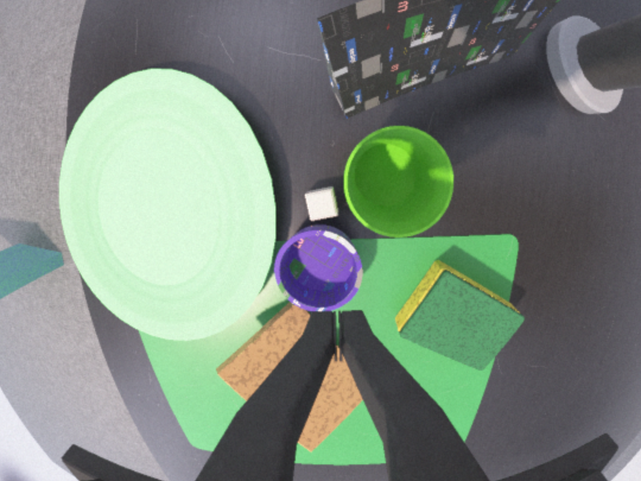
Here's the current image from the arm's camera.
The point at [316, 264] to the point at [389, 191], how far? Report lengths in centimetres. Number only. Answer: 8
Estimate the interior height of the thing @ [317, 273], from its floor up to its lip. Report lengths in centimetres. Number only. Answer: 2
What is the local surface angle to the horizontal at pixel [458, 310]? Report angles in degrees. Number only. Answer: 0
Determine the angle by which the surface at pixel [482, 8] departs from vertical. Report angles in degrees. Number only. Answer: 12
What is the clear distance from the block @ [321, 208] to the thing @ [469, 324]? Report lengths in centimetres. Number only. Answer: 8
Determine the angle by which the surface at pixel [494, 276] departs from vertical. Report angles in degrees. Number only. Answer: 90
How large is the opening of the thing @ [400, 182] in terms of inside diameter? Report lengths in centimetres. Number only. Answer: 5
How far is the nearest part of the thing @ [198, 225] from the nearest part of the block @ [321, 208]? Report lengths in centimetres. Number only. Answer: 2
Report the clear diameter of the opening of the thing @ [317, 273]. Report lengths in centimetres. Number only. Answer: 5
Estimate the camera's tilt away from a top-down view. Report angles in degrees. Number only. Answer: 17
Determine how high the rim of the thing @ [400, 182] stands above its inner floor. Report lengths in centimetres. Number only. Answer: 6
